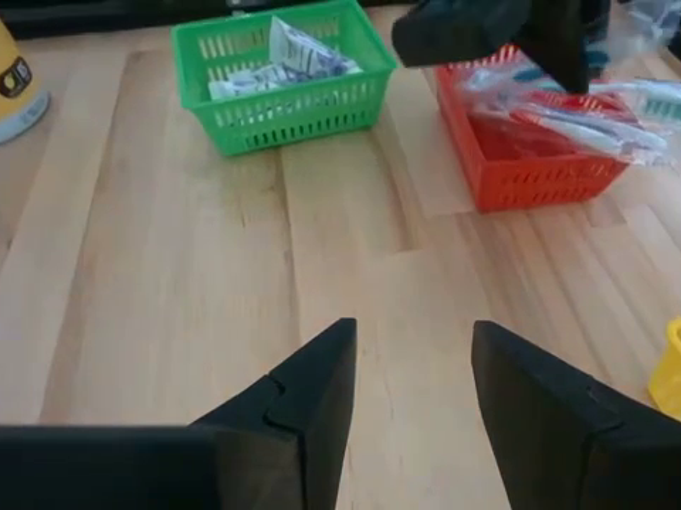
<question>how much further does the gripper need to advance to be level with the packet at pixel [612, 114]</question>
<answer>Roughly 22cm.</answer>
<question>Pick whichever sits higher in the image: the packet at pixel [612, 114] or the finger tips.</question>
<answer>The packet at pixel [612, 114].</answer>
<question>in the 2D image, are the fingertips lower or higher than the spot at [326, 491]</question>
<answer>Higher.</answer>
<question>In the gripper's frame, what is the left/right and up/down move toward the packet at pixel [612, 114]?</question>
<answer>Right: 14cm; up: 4cm.</answer>
